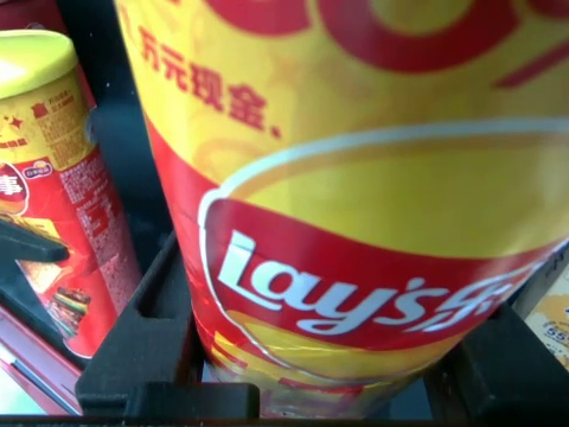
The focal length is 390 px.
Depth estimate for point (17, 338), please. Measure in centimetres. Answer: About 33.1 cm from the camera.
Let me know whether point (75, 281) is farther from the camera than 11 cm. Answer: Yes.
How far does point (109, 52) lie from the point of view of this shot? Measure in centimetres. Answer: About 42.5 cm from the camera.
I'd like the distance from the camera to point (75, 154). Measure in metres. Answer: Its depth is about 0.169 m.
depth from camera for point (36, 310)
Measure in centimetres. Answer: About 32.5 cm.
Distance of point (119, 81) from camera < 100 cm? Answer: Yes.
